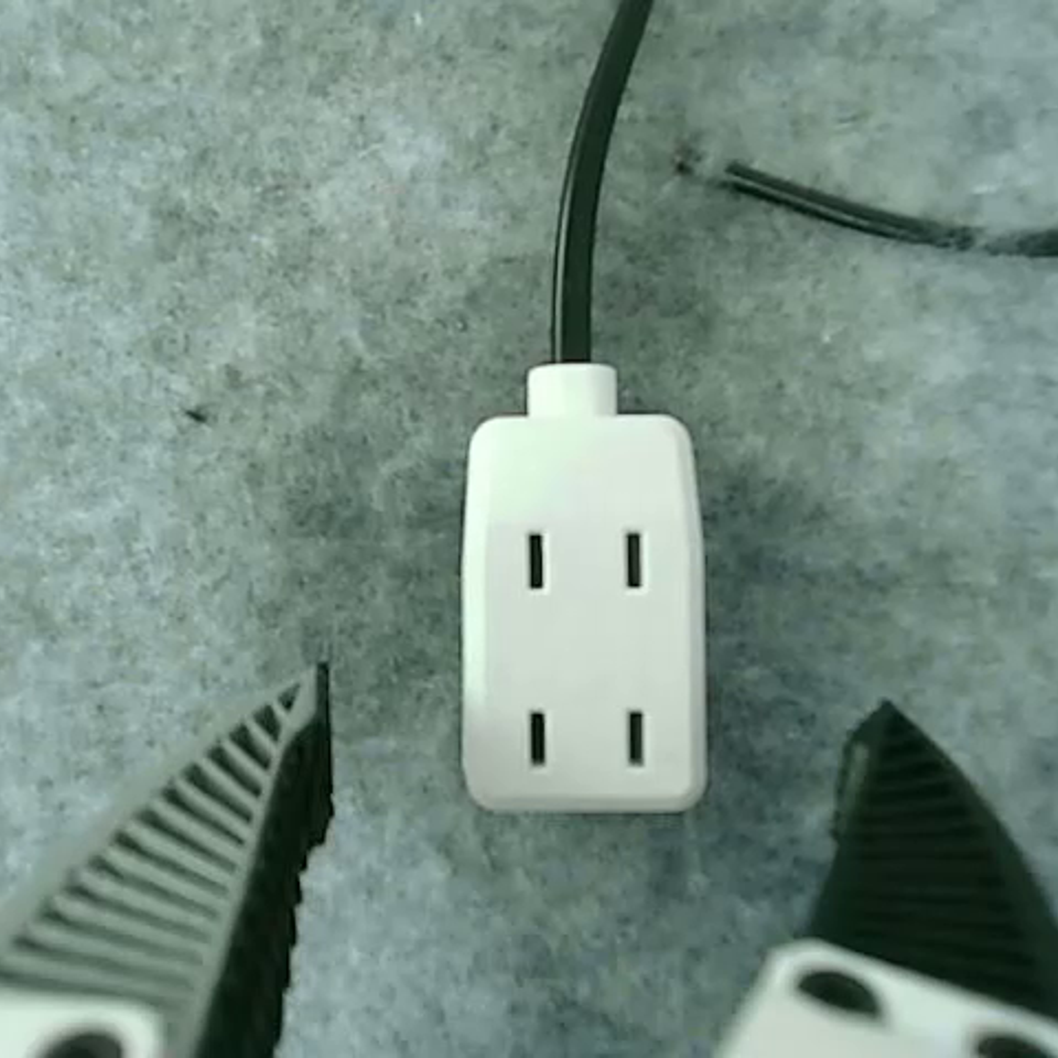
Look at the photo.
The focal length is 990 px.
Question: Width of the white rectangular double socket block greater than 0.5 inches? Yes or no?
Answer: Yes.

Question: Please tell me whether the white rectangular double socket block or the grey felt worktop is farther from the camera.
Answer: The grey felt worktop.

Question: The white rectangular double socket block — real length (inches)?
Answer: Approximately 2.0 inches.

